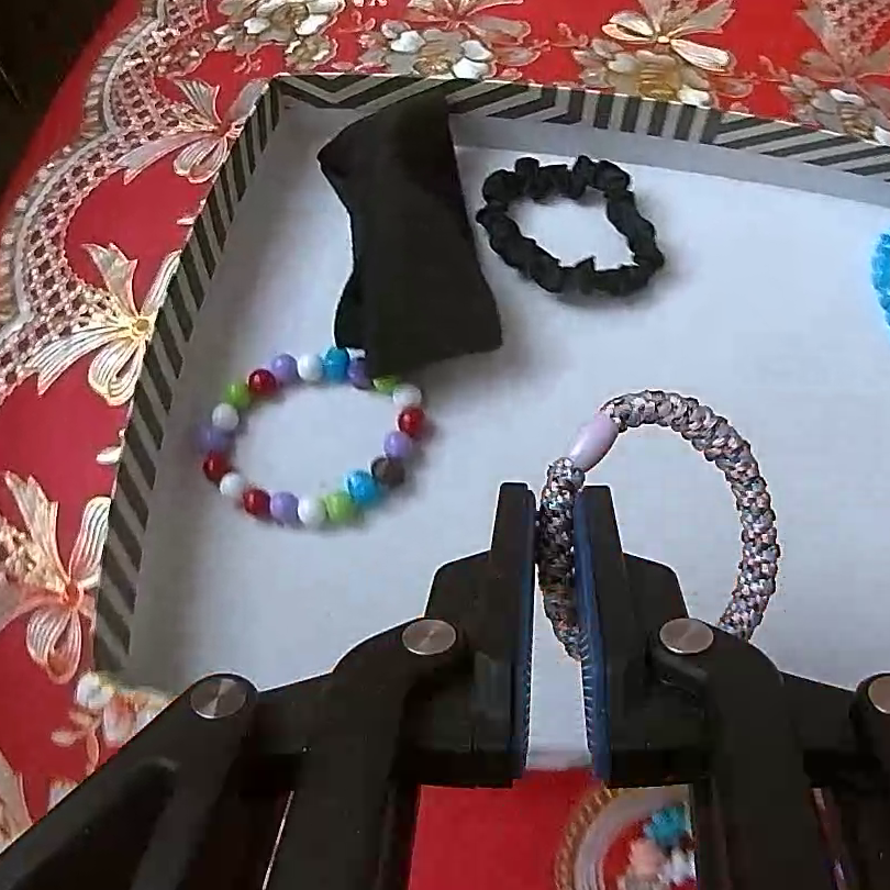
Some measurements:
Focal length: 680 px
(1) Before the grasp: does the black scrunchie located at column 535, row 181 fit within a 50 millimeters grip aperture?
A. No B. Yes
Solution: A.
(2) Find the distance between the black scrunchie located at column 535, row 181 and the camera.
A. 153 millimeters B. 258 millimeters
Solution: B.
